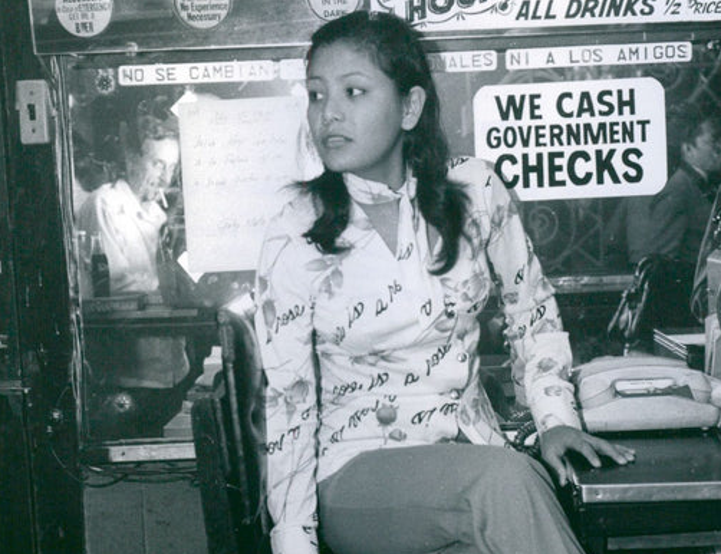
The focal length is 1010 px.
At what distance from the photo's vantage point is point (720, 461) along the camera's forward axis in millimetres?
2210

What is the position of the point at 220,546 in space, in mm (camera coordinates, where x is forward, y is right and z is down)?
(2205, -300, 579)

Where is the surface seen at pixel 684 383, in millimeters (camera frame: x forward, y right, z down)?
(2439, 791, 262)

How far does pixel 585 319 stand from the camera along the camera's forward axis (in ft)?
9.91

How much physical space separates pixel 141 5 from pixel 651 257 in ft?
5.42

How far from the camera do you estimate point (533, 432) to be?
8.57 ft

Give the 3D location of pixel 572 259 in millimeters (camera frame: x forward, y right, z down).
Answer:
(2992, 633, -54)

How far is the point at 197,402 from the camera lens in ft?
7.10

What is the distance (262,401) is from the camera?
8.54ft

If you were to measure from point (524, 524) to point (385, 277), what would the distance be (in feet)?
2.15

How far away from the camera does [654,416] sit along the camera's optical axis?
2.40 m

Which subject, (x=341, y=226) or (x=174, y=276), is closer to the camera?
(x=341, y=226)

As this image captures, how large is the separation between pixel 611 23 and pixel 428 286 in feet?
3.47

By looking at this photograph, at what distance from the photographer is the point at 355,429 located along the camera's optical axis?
2316 mm

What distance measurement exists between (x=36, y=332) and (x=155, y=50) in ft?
2.92

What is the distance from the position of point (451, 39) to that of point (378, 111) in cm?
66

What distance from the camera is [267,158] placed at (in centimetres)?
302

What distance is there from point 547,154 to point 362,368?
1.01 meters

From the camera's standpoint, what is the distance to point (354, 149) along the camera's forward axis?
2346 millimetres

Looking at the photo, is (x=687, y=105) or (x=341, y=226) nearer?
(x=341, y=226)

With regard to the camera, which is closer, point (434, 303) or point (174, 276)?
point (434, 303)
